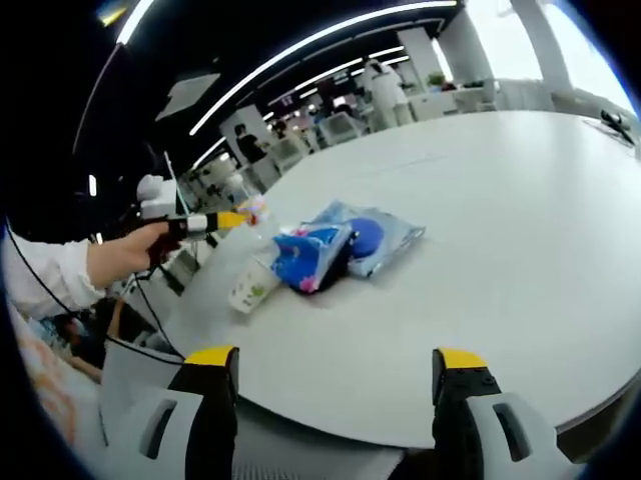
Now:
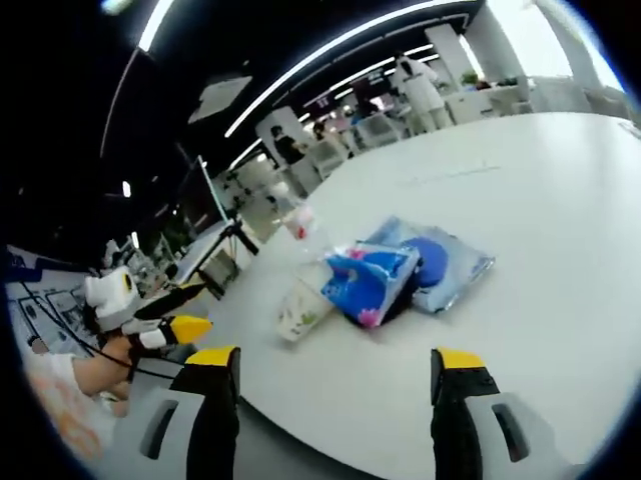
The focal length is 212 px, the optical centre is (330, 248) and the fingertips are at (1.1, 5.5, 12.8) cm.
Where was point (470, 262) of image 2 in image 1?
[401, 233]
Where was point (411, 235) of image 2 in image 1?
[351, 216]
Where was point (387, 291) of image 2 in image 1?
[320, 256]
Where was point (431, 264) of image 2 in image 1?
[366, 238]
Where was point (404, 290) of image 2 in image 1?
[338, 258]
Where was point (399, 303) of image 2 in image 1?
[334, 270]
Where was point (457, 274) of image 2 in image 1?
[389, 244]
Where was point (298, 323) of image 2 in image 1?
[249, 295]
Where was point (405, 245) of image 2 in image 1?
[343, 222]
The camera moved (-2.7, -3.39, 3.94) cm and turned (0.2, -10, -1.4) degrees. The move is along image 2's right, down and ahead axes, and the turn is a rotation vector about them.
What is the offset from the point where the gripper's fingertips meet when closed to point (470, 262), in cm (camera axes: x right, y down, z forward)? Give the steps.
Match in image 1: (401, 233)
Lens distortion: too large to triangulate
Estimated depth ~ 23.0 cm
Right of the camera ~ 17.9 cm
Down from the camera ~ 1.7 cm
Offset = (right, down, depth) - fingertips = (17.9, 1.7, 23.0) - (1.1, 5.5, 12.8) = (16.8, -3.8, 10.2) cm
Between the fingers? no
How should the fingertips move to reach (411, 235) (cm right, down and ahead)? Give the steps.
Match in image 1: (351, 216)
Lens distortion: too large to triangulate
Estimated depth ~ 33.5 cm
Right of the camera ~ 13.4 cm
Down from the camera ~ -2.2 cm
Offset = (right, down, depth) - fingertips = (13.4, -2.2, 33.5) - (1.1, 5.5, 12.8) = (12.3, -7.7, 20.7) cm
Between the fingers? no
